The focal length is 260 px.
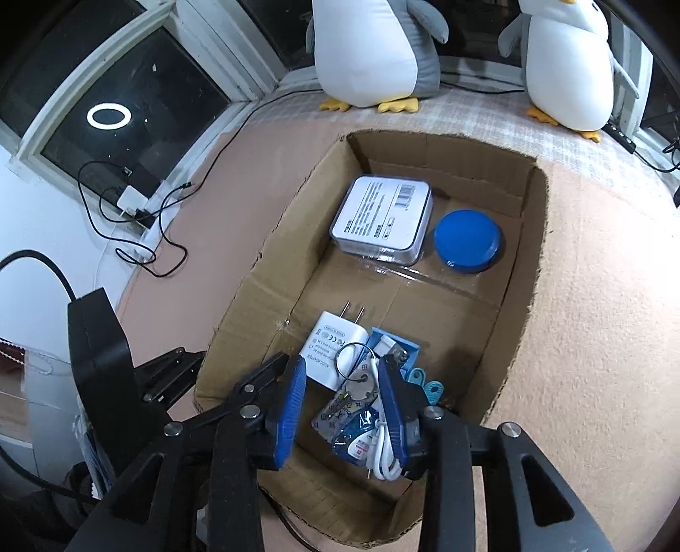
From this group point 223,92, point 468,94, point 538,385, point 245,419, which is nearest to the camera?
point 245,419

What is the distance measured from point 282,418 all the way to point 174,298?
0.32 meters

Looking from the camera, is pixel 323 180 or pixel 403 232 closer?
pixel 403 232

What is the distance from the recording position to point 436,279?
0.607ft

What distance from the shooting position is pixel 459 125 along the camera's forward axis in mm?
237

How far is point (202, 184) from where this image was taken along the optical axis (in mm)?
399

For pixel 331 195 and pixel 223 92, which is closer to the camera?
pixel 331 195

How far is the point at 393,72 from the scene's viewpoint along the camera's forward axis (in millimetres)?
230

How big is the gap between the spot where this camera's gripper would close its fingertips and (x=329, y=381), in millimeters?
39

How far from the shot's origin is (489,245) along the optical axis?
16.1 centimetres

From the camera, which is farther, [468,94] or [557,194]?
[468,94]

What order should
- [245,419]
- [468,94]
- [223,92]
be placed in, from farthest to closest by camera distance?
[223,92] → [468,94] → [245,419]

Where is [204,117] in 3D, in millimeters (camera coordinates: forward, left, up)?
(443, 316, 409)

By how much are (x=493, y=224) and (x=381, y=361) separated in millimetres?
132

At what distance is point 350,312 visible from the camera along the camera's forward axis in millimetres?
205

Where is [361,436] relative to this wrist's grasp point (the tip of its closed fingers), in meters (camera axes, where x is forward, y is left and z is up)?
(0.012, -0.011, -0.049)

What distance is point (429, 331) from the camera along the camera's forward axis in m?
0.18

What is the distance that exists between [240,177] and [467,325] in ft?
1.19

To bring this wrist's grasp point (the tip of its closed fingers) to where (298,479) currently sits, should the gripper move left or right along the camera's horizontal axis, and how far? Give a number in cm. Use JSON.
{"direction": "left", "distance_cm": 3.0}

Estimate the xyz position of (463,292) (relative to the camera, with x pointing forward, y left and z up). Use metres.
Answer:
(0.175, -0.087, 0.002)

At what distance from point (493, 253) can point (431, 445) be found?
0.467 ft

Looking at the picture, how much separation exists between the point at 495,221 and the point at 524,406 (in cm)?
14.3

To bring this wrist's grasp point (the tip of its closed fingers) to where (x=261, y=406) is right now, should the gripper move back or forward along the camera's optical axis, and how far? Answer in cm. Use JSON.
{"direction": "back", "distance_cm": 4.8}

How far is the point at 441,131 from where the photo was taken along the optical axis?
24.2cm

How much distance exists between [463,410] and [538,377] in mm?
65

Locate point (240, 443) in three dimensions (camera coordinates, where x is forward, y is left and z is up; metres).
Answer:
(0.062, 0.029, -0.042)

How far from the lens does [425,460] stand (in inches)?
2.47
